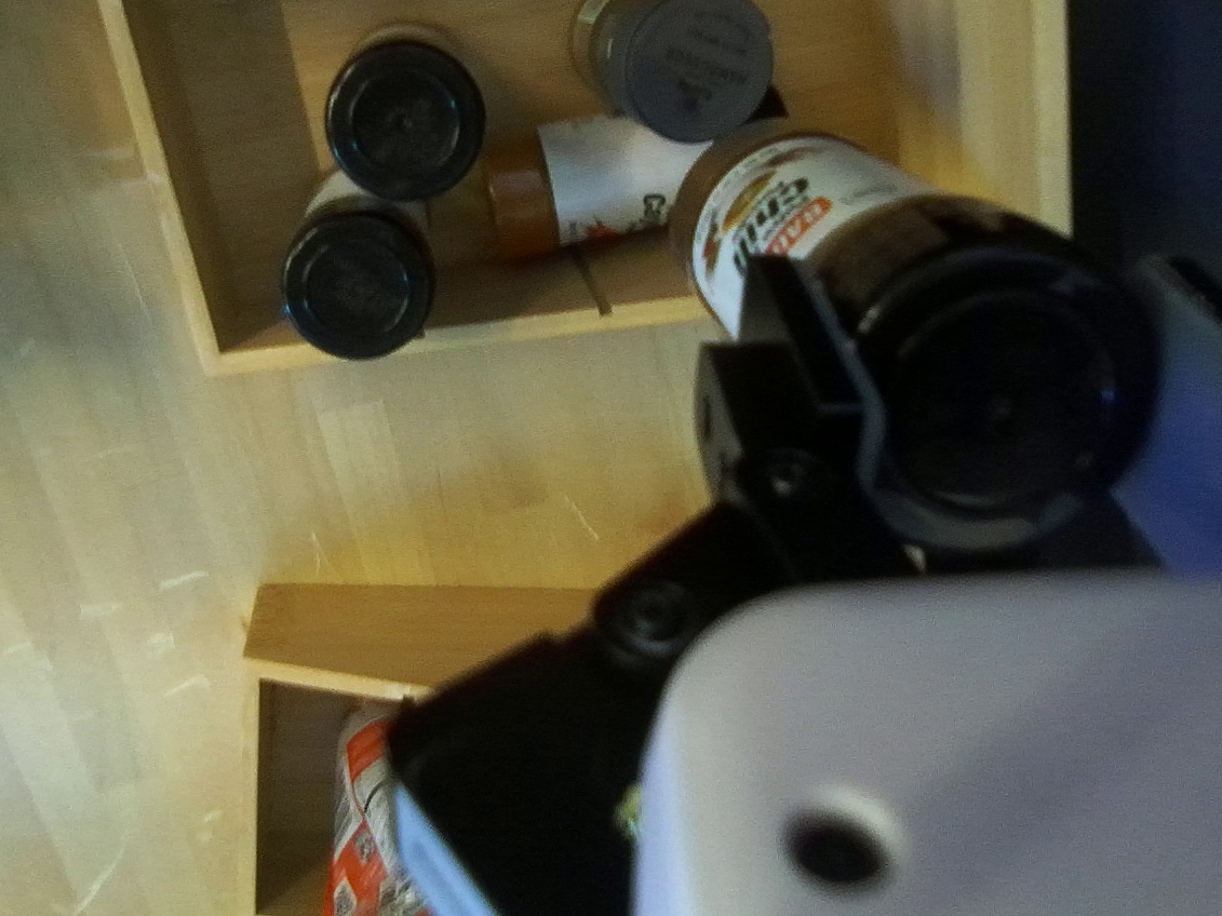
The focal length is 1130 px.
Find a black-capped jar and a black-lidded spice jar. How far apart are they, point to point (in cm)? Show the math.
Black-capped jar: pixel (402, 99), depth ≈ 31.1 cm
Black-lidded spice jar: pixel (359, 266), depth ≈ 32.3 cm
Offset in the image plane ≈ 4.7 cm
Depth offset = 32.3 − 31.1 = 1.2 cm
Straight-line distance = √(offset in the image plane² + depth offset²) = √(4.7² + 1.2²) = 4.9 cm
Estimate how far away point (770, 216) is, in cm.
18.6
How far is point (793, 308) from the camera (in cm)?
15.6
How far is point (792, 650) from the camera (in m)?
0.088
